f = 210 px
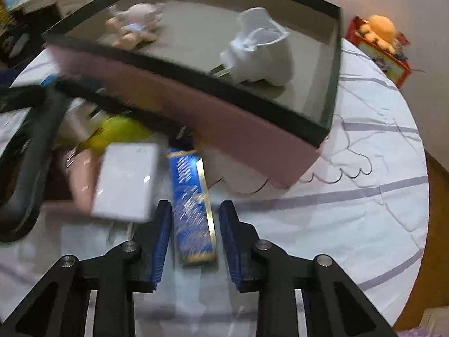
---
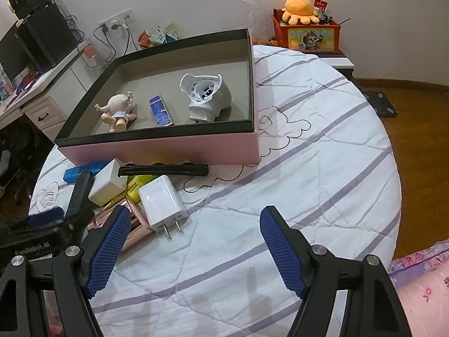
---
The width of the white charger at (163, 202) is 38 millimeters.
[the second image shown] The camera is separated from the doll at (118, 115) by 285 millimeters.
